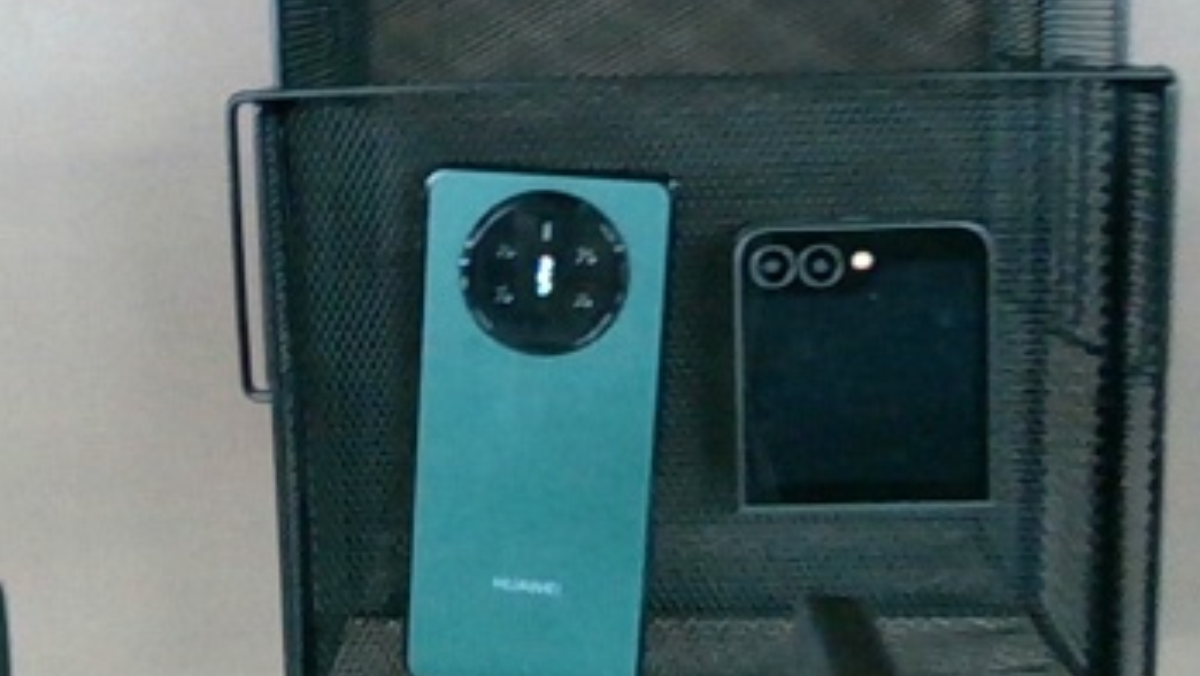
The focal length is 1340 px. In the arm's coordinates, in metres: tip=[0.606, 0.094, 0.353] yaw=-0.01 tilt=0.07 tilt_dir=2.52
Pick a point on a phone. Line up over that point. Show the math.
Phone: pixel (543, 263)
Where the gripper would land: (502, 292)
Gap right in the picture ≈ 0.012 m
Gap up in the picture ≈ 0.009 m
Picture right, in the arm's axes = (cos(yaw), sin(yaw)) = (cos(-0.01), sin(-0.01)) = (1.000, -0.010)
Picture up, in the arm's axes = (-sin(yaw), cos(yaw)) = (0.010, 1.000)
Move = gap right × picture right + gap up × picture up = 0.012 × (1.000, -0.010) + 0.009 × (0.010, 1.000) = (0.012, 0.009) m
Target = tip + move = (0.606, 0.094) + (0.012, 0.009) = (0.618, 0.103) m
Length of the move = √(0.012² + 0.009²) = 0.015 m
Lined up already (within 0.02 m)? 0.015 < 0.02, so yes
